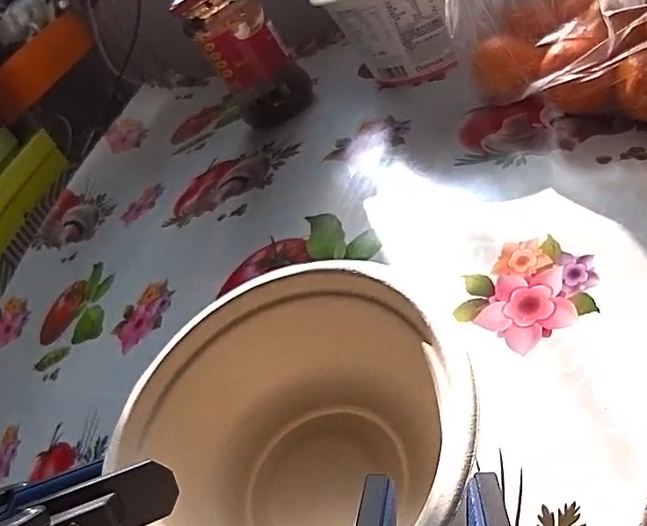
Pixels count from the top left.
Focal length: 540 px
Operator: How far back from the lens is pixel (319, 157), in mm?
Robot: 362 mm
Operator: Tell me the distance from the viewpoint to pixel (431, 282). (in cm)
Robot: 22.8 cm
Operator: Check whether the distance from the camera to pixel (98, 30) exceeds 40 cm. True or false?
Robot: true
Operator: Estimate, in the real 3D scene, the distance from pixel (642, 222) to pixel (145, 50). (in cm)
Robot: 72.8 cm
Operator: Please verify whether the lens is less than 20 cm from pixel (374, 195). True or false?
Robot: false
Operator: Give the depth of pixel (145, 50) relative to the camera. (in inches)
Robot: 28.6 in
